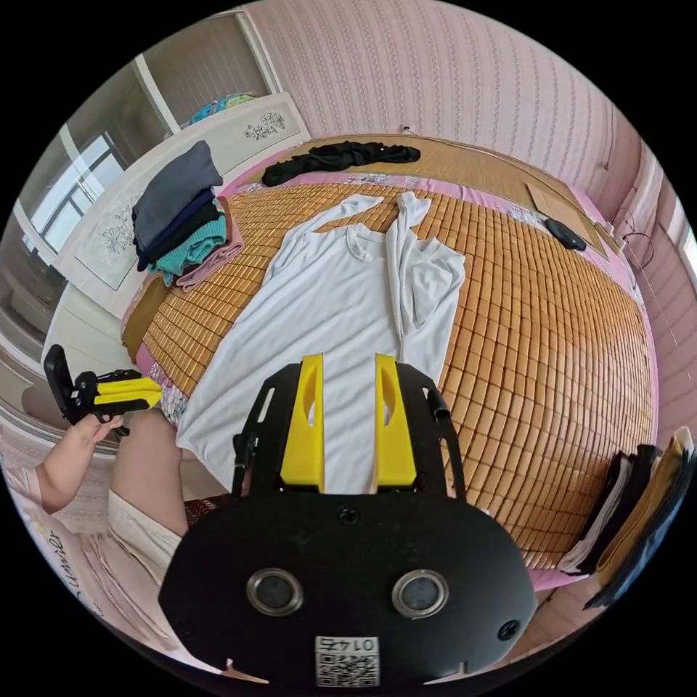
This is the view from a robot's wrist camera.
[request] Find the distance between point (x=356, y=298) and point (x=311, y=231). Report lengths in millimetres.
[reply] 239 mm
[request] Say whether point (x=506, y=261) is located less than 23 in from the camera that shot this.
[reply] yes
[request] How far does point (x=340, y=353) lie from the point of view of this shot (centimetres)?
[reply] 31.3 cm
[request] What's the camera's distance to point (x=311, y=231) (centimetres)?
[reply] 43.5 cm
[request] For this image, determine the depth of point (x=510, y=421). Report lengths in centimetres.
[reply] 23.1 cm
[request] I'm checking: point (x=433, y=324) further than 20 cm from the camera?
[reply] yes
